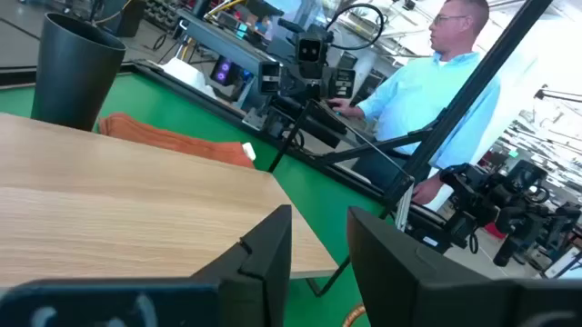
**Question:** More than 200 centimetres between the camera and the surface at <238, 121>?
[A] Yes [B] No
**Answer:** B

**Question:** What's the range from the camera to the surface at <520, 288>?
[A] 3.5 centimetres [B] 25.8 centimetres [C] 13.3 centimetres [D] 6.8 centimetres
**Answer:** A

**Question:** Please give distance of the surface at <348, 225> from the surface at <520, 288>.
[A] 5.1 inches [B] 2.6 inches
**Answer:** B

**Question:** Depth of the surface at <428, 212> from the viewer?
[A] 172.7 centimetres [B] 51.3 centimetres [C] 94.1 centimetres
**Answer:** C

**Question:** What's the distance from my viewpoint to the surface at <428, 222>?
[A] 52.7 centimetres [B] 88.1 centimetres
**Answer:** B

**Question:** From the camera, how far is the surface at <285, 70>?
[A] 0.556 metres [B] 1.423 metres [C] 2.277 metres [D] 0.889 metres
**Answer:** A

